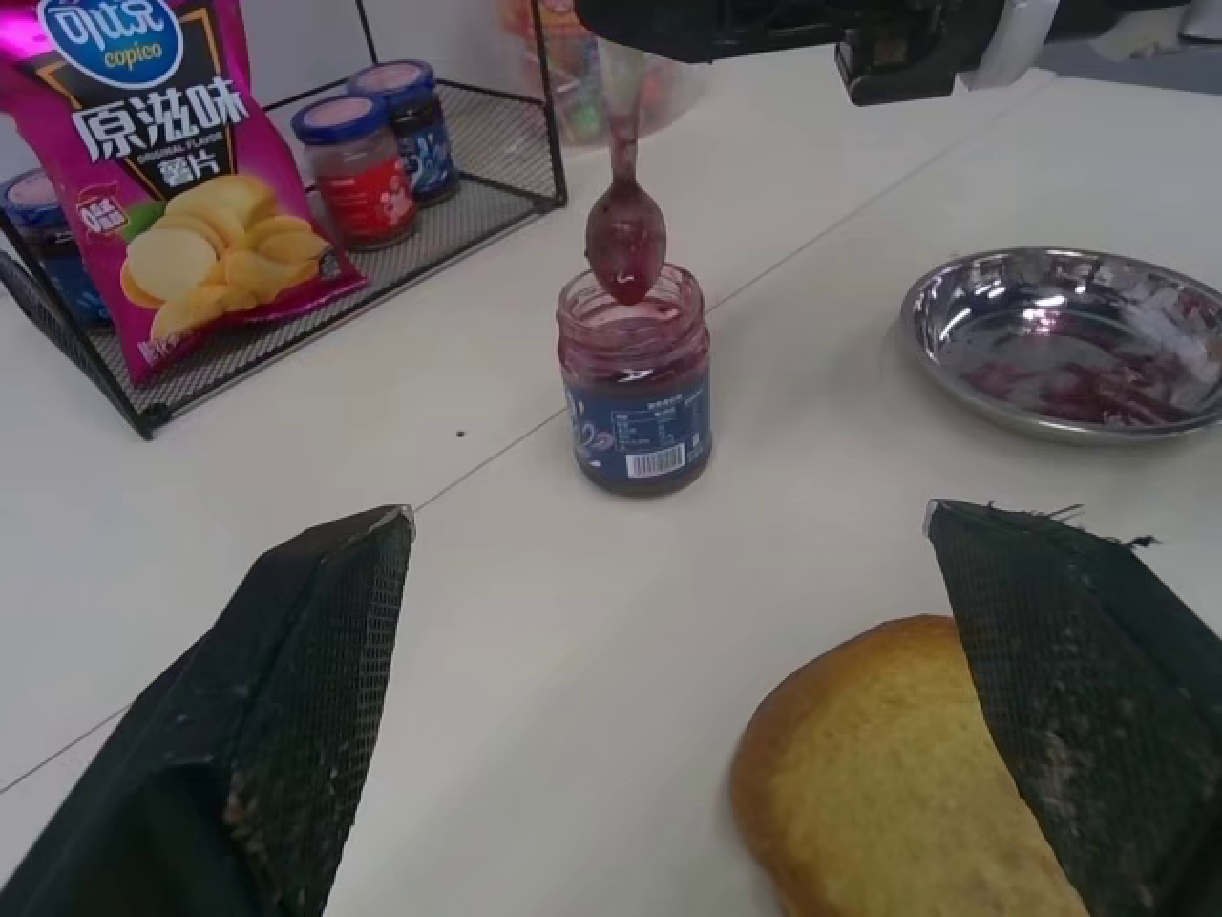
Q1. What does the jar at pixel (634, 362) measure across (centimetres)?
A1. 5.4 centimetres

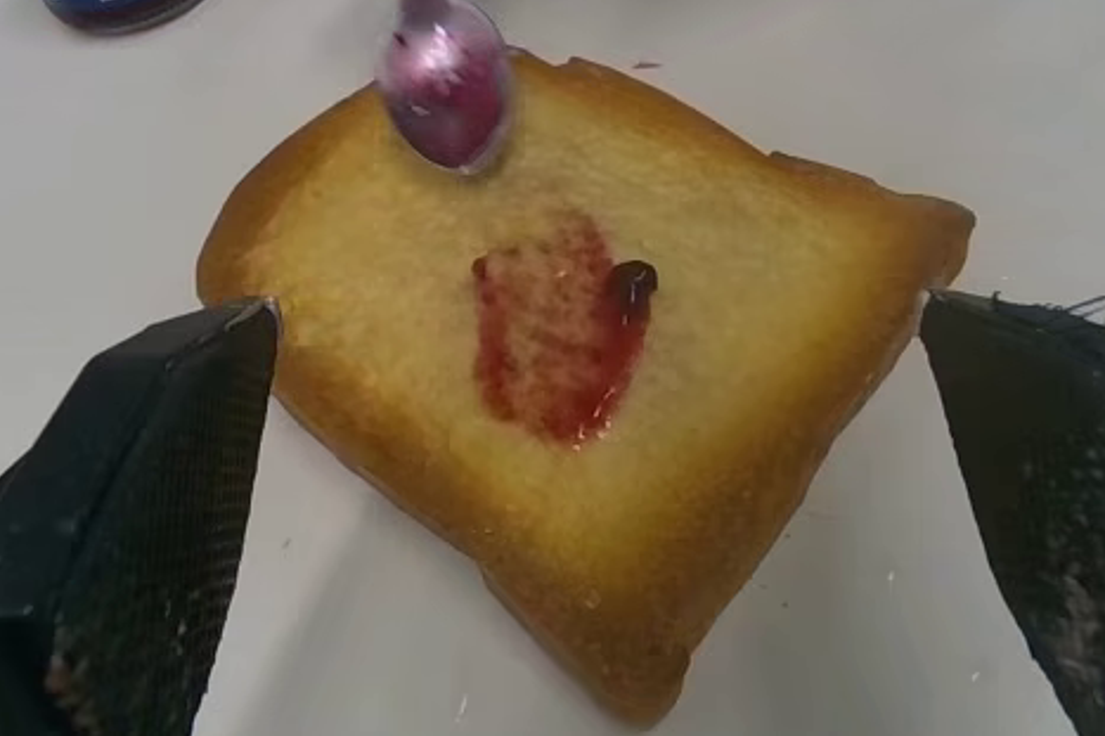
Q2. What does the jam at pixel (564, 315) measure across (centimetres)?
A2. 3.3 centimetres

